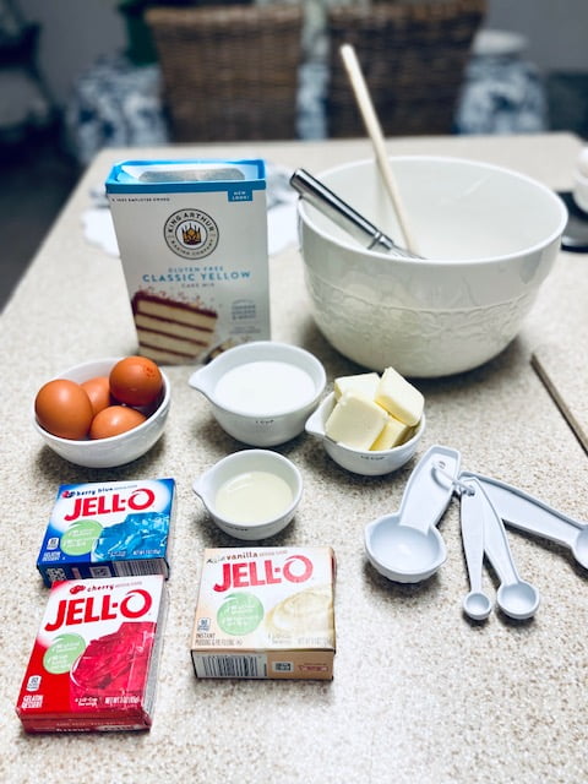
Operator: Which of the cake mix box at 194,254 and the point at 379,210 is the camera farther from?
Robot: The point at 379,210 is deeper.
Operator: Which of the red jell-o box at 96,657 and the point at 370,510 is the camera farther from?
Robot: The point at 370,510 is deeper.
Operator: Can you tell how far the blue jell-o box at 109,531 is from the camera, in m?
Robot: Around 0.56 m.
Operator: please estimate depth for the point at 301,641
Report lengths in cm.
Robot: I'd estimate 50 cm.
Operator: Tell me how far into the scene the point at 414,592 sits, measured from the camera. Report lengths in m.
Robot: Close to 0.56 m.
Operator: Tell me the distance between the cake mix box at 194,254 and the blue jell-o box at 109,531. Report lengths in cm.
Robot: Best guess: 23 cm.
